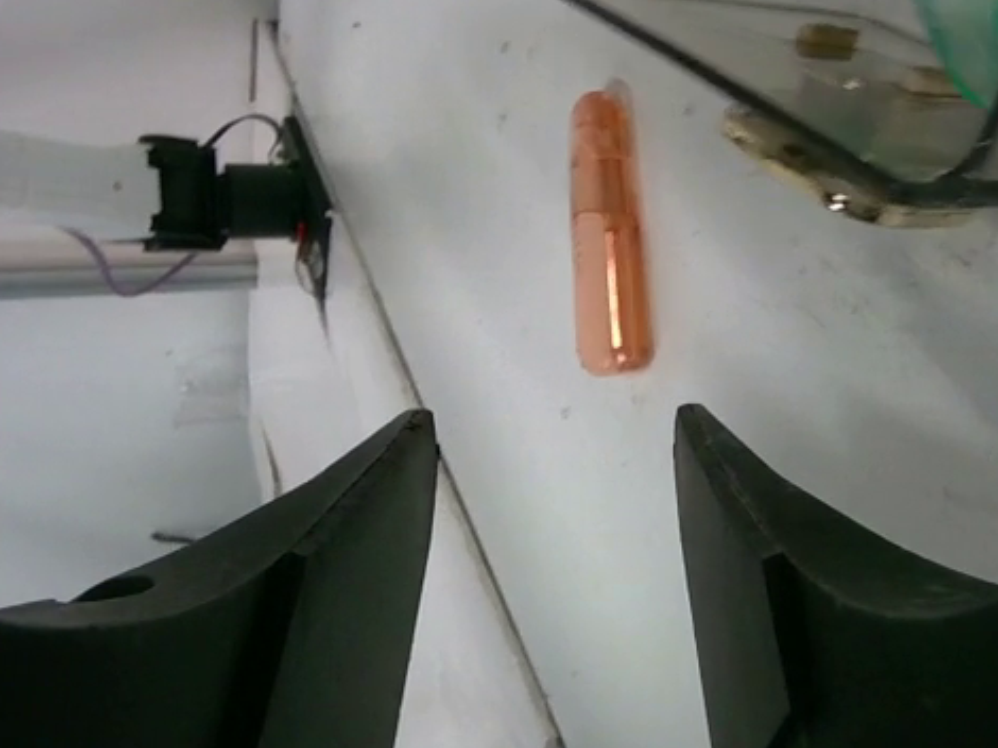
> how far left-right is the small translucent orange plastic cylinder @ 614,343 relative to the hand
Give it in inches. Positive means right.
0.6
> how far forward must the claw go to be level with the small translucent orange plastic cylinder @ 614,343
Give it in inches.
2.8
